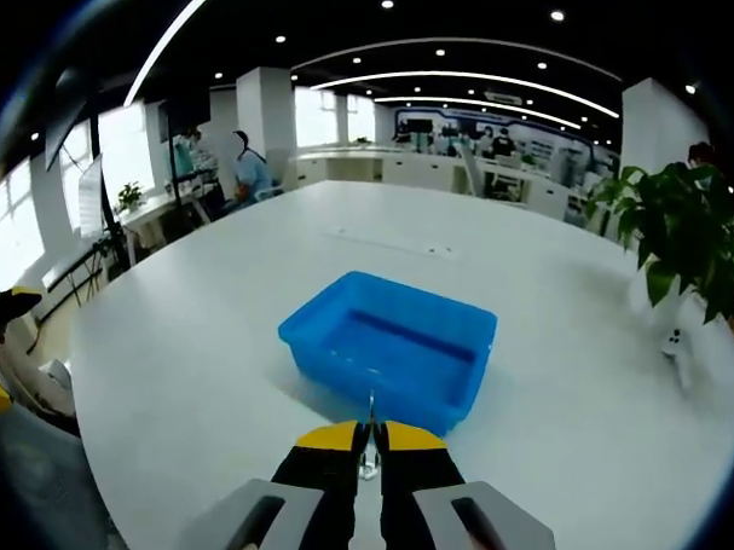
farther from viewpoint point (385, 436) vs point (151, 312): Point (151, 312)
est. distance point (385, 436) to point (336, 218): 59.2 cm
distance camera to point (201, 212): 177.8 cm
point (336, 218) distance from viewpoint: 63.1 cm
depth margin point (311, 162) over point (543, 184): 106.0 cm
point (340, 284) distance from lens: 27.7 cm
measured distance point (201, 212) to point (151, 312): 187.9 cm
